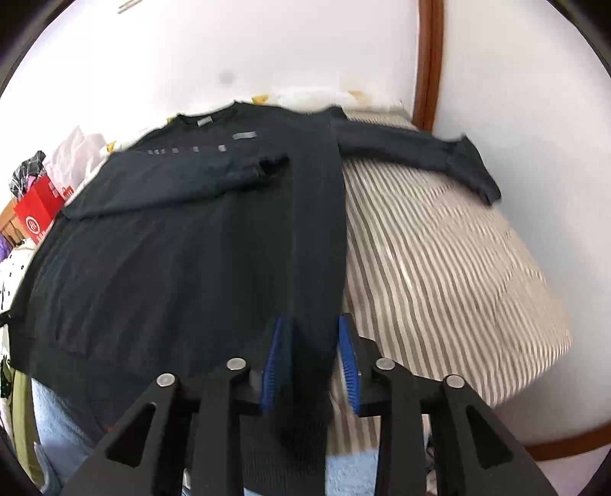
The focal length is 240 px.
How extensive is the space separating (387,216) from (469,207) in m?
0.126

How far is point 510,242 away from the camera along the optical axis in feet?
0.678

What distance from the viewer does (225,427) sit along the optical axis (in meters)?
0.049

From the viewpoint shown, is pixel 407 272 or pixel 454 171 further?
pixel 454 171

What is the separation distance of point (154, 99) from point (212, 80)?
18.2cm

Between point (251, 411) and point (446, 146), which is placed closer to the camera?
point (251, 411)

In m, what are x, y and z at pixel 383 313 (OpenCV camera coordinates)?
(0.056, 0.041, 0.166)

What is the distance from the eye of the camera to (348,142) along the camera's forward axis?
0.299 m

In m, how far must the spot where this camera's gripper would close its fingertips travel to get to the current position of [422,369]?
0.088

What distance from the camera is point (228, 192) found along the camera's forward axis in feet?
0.811

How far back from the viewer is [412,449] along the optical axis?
0.134 feet

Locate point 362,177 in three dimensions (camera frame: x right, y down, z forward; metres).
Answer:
(0.068, -0.101, 0.282)

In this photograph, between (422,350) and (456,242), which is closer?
(422,350)

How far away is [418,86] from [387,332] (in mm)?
667

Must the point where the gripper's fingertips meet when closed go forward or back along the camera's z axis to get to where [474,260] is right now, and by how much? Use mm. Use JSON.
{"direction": "forward", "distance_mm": 64}

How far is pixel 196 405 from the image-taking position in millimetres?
61

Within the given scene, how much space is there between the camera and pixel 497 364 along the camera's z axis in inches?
5.05

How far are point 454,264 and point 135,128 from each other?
0.794 metres

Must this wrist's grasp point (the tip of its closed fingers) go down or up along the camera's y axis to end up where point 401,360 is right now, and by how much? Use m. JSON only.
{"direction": "down", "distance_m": 0.034}

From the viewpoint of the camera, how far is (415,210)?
240 millimetres

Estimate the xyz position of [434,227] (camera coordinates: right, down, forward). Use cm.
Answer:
(13.2, -3.2, 22.2)

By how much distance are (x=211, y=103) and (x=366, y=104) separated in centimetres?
40.4

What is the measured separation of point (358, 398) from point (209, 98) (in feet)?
2.239

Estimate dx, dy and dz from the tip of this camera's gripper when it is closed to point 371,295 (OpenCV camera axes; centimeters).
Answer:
(4.8, -0.8, 4.8)

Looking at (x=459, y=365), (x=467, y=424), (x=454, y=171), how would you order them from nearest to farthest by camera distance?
1. (x=467, y=424)
2. (x=459, y=365)
3. (x=454, y=171)

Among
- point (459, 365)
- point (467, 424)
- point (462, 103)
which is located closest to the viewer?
point (467, 424)

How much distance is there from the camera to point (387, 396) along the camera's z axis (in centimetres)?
6.4
